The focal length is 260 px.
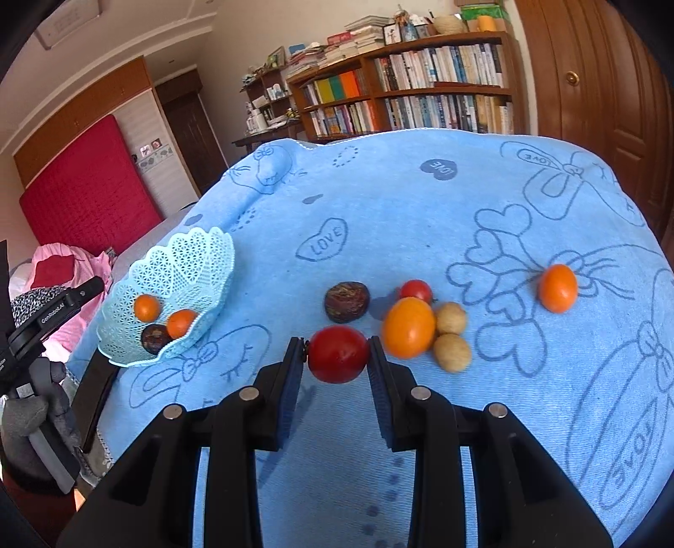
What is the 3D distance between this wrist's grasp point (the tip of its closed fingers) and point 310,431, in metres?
0.07

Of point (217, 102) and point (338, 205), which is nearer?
point (338, 205)

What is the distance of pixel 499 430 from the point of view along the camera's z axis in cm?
5.3

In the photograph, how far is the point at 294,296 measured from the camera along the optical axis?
0.849 ft

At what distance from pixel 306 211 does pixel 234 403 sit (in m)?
0.33

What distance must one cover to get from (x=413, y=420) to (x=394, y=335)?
0.340 ft

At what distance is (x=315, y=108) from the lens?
5.487 feet

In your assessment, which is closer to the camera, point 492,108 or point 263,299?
point 263,299

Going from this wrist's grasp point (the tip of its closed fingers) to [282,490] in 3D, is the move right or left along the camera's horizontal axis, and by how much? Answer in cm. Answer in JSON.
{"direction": "left", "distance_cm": 3.5}

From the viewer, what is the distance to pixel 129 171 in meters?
2.23

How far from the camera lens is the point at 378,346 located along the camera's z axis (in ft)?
0.36

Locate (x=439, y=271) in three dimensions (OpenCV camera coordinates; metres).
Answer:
(0.097, -0.006, 0.229)

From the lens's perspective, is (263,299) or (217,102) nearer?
(263,299)

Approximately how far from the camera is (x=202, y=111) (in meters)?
4.20

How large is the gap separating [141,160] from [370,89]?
313.3cm

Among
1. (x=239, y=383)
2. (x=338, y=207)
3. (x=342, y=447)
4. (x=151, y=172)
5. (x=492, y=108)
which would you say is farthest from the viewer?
(x=151, y=172)

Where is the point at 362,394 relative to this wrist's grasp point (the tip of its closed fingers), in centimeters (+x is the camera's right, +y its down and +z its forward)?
(1.9, 4.5, 4.0)

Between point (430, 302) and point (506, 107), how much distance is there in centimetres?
112.3

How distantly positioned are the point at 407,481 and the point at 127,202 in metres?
3.55

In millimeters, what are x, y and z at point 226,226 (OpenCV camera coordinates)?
(-182, -87, 403)

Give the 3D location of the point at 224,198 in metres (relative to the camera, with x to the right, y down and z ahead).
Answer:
(-0.195, -0.141, 0.415)

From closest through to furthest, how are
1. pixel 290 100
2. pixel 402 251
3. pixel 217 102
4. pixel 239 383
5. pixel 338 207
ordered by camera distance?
pixel 239 383
pixel 402 251
pixel 338 207
pixel 290 100
pixel 217 102

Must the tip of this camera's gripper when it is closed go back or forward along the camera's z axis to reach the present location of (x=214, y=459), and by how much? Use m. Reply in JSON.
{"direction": "back", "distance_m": 0.083}

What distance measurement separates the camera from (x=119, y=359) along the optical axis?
0.643 feet

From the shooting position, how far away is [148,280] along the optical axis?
312 millimetres

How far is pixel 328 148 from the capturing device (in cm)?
54.6

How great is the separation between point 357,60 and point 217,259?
146.8 cm
